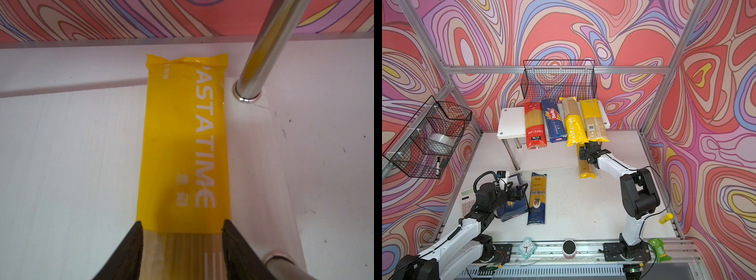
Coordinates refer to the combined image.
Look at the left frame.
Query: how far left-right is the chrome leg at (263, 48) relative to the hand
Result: Right: 2.6 inches
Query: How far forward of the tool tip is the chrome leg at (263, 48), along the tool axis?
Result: ~3.4 inches
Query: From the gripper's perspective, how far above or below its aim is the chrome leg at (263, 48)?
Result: Up: 3.7 inches
